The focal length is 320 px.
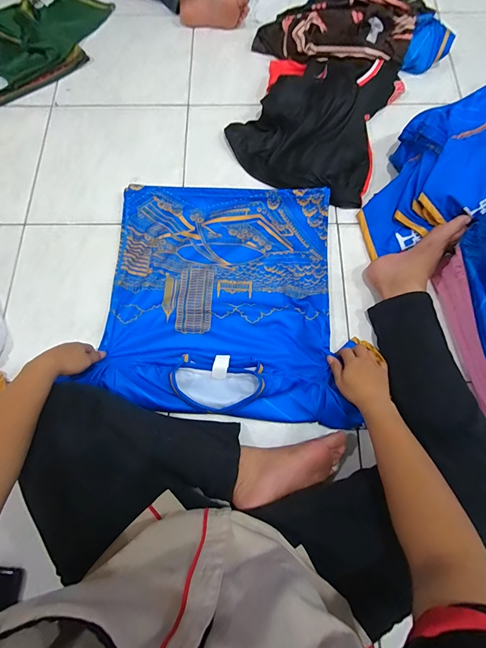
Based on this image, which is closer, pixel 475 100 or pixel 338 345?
pixel 338 345

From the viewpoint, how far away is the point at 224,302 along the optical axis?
751 millimetres

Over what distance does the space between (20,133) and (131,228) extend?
1.623 feet

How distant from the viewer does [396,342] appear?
675 mm

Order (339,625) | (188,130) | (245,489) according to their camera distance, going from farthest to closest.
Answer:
(188,130) > (245,489) > (339,625)

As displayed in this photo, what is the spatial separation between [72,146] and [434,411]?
1109mm

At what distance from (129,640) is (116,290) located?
2.037 feet

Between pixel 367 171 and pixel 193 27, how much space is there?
788 mm

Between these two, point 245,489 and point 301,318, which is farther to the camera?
point 301,318

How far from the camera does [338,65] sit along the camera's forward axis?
0.93 meters

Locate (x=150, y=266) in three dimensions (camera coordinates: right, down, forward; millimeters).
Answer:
(-223, -139, 776)

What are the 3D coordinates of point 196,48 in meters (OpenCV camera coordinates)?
(-0.150, -0.891, 1.040)

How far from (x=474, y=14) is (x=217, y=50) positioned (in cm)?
89.5

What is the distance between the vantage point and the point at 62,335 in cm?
74.6

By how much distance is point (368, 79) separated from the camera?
0.92 m

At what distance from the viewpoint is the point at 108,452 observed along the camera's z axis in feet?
1.86

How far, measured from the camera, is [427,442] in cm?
56.5

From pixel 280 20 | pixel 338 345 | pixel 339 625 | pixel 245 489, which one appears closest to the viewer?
pixel 339 625

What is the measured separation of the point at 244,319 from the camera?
2.437 ft

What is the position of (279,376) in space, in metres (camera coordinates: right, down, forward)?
(0.076, 0.108, 0.661)

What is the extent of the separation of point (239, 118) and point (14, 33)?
79.2cm

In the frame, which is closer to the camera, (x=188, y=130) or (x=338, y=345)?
(x=338, y=345)

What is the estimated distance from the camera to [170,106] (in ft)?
3.13
